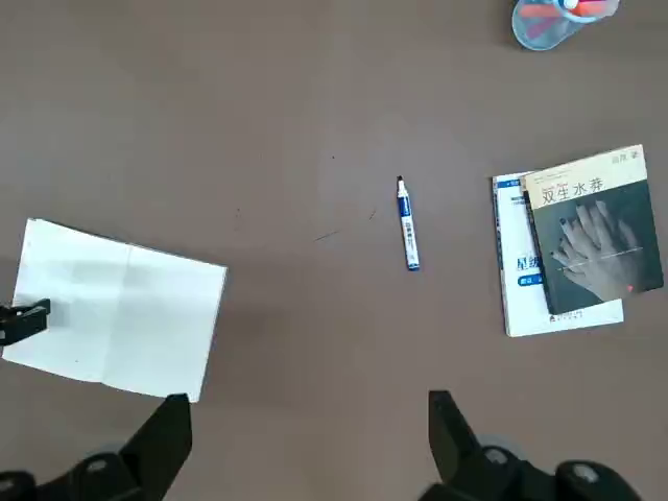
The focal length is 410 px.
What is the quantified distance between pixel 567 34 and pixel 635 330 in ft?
1.448

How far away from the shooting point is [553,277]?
58.0 cm

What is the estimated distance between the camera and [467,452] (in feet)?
0.337

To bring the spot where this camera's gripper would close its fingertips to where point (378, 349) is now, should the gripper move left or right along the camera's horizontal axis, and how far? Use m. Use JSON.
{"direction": "right", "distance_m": 0.073}

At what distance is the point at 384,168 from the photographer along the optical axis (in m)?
0.581

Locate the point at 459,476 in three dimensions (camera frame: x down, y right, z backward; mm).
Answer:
(51, 28, -91)

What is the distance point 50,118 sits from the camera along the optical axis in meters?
0.563

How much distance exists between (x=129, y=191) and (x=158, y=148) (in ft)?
0.242

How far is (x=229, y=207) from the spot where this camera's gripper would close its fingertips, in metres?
0.464

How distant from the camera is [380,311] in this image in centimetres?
60.0

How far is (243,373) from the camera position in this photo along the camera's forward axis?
0.603m

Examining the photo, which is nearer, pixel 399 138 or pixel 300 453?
pixel 399 138

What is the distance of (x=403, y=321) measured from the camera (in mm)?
602

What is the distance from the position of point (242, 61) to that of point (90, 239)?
1.089 feet

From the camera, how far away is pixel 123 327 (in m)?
0.578

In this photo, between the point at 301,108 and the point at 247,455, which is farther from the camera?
the point at 247,455

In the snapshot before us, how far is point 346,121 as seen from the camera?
57.4cm

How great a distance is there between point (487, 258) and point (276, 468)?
0.453 meters

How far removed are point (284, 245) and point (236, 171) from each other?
4.95 inches

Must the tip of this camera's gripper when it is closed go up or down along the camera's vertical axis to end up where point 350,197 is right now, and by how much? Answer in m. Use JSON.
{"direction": "up", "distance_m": 0.133}

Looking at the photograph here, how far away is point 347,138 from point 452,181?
0.164 meters

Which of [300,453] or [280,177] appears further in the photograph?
[300,453]

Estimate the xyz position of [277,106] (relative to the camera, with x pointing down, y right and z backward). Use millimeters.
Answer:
(-205, -82, -570)

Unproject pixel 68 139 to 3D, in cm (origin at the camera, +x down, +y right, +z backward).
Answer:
(-16.0, -37.8, -56.6)

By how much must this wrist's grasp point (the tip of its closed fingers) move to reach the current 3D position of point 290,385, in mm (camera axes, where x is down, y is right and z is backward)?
(146, -59, -451)
